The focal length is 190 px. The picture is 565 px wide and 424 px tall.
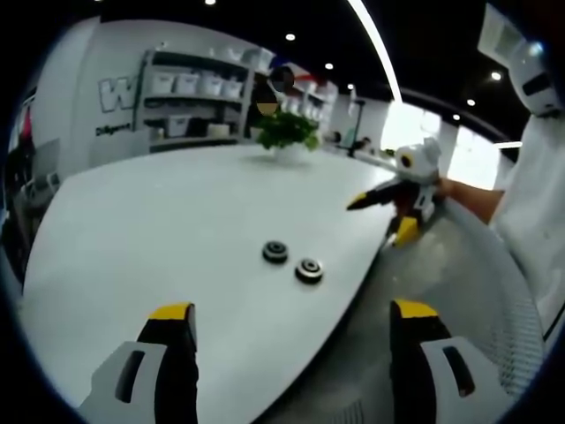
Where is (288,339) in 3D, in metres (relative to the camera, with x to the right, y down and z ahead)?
(-0.001, 0.141, 0.184)

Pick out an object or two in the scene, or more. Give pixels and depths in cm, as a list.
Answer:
- green plant (284, 132): 85.1 cm

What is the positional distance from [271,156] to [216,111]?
2.099 meters

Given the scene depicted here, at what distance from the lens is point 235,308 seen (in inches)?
8.23

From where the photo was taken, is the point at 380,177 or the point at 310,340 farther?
the point at 380,177

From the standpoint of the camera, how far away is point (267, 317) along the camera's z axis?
20.8 centimetres

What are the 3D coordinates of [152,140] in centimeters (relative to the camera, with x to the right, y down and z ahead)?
(-160.0, -90.5, 163.9)

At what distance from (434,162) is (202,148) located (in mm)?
1239

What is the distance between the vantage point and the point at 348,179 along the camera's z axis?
921mm

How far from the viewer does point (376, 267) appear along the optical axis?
1.106ft

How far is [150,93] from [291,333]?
7.485 feet

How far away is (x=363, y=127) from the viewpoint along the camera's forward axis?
14.778 ft

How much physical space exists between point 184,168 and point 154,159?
29.3 cm

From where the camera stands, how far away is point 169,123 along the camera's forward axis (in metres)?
1.747

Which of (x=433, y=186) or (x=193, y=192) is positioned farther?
(x=193, y=192)

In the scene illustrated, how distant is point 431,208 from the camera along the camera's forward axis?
24.2 centimetres

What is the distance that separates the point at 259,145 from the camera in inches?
59.09

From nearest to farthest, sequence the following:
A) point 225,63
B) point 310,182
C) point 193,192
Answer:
point 193,192, point 310,182, point 225,63
